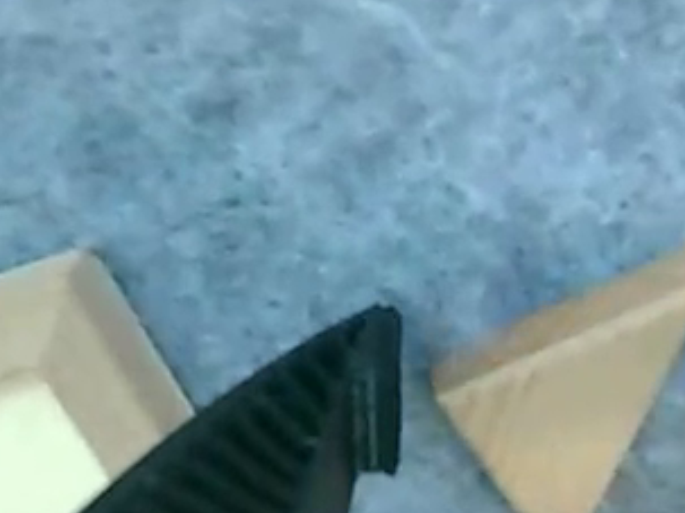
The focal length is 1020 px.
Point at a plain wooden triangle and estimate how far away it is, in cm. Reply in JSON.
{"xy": [579, 387], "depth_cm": 11.9}
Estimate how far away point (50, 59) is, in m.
0.113
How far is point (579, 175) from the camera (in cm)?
11.5
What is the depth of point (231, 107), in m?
0.114
